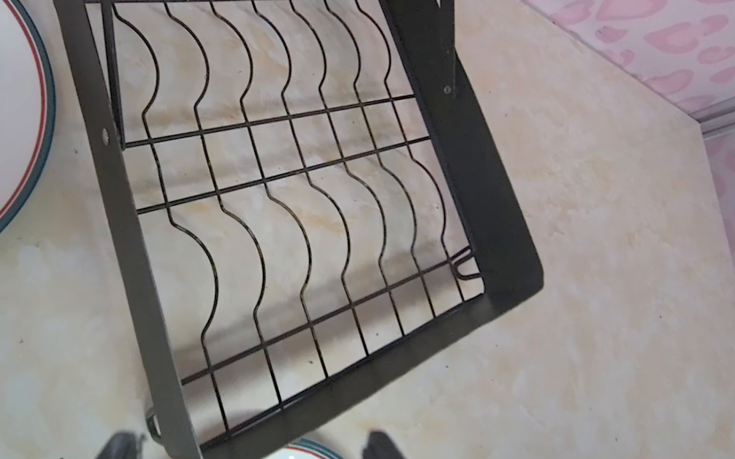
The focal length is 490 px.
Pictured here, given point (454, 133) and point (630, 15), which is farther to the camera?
point (630, 15)

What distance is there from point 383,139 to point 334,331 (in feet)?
0.522

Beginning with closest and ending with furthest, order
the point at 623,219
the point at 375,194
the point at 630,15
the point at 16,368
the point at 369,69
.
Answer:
the point at 16,368 < the point at 375,194 < the point at 369,69 < the point at 623,219 < the point at 630,15

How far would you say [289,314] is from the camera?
1.061 ft

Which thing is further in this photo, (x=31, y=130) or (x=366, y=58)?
(x=366, y=58)

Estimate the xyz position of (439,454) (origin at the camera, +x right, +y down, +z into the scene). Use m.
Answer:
(0.045, 0.149, 0.389)

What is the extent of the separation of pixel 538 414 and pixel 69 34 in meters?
0.449

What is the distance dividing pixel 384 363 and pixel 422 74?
0.223 metres

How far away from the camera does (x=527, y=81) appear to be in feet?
1.958

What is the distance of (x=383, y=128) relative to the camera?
1.379 ft

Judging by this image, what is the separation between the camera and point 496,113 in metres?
0.541

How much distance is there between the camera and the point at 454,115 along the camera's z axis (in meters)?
0.410

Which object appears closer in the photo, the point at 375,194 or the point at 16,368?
the point at 16,368

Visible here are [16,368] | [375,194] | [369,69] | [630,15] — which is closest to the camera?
[16,368]

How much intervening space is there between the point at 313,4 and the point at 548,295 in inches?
13.08

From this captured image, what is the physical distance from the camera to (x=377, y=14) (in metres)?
0.452

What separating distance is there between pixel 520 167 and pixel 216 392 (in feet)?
1.260

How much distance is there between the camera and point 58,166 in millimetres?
249

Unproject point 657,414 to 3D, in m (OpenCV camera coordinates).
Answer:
(0.272, 0.166, 0.584)

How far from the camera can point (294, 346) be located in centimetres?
32.0

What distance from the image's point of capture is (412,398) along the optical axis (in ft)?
1.259

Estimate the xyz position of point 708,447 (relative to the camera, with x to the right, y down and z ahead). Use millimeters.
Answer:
(336, 205, 627)

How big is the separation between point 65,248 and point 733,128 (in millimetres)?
953
